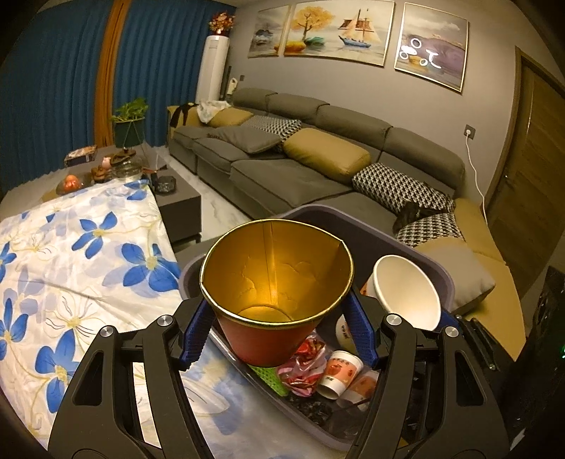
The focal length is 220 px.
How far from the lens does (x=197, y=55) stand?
216.5cm

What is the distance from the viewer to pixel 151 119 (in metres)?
2.283

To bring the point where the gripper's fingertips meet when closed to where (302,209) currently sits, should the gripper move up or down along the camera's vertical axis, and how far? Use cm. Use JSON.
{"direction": "up", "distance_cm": 5.6}

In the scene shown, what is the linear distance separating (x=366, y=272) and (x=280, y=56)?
8.347ft

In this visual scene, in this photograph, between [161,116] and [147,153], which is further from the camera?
[161,116]

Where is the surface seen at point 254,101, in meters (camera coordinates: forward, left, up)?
(2.099, 0.280, 1.367)

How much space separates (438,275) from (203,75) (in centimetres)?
322.3

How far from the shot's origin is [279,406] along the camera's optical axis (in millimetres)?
97

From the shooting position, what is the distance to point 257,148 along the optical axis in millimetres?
1503

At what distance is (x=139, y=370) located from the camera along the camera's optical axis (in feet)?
0.401

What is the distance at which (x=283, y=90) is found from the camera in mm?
2030

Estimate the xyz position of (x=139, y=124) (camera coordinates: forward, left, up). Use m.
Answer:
(0.851, 0.728, 0.525)

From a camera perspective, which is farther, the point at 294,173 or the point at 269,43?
the point at 269,43

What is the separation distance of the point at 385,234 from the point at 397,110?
5.327ft

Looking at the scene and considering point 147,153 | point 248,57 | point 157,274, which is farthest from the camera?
point 248,57

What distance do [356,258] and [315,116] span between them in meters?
1.701

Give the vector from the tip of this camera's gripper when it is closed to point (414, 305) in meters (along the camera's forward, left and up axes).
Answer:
(0.017, -0.115, -0.033)

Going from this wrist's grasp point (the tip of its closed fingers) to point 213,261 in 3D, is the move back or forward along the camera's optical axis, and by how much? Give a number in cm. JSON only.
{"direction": "back", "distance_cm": 2.8}

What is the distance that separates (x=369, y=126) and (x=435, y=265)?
149.8cm

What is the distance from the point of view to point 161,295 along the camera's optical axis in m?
0.195

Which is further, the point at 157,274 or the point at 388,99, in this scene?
the point at 388,99

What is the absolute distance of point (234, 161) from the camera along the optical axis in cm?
138.7

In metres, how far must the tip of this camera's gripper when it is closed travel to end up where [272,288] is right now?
0.014

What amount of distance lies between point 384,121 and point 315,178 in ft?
2.481

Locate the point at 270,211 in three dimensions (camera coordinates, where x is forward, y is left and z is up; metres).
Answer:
(1.174, 0.049, 0.076)

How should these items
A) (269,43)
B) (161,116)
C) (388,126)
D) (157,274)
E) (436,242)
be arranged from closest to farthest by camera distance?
(157,274), (436,242), (388,126), (269,43), (161,116)

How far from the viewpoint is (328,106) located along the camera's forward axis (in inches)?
63.60
